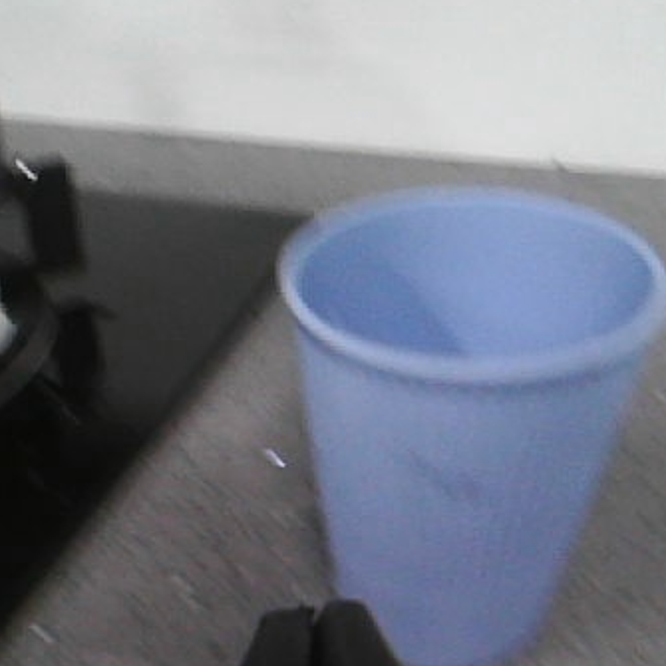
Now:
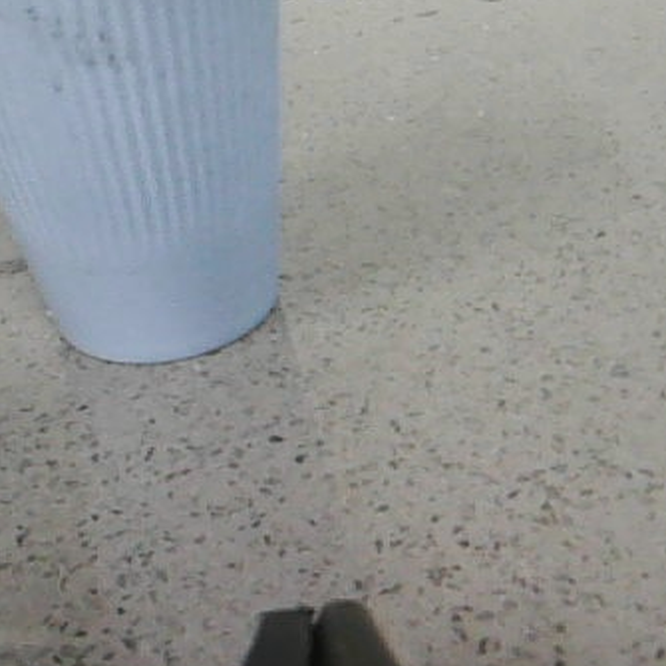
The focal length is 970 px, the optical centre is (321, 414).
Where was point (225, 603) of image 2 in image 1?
out of view
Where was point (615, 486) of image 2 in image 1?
out of view
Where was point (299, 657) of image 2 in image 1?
on the gripper
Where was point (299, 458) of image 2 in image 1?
out of view
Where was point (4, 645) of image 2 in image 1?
out of view
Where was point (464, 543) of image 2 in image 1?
out of view
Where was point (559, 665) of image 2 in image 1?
out of view
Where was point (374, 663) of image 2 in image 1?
on the gripper
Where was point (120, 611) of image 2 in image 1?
out of view
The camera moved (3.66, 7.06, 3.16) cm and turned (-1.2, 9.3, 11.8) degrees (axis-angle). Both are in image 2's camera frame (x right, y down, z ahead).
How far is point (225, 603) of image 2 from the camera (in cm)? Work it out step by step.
Match in image 1: out of view, so can't triangulate
Depth ≈ 16.6 cm
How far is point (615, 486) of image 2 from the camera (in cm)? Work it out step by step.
Match in image 1: out of view, so can't triangulate
Depth ≈ 18.4 cm
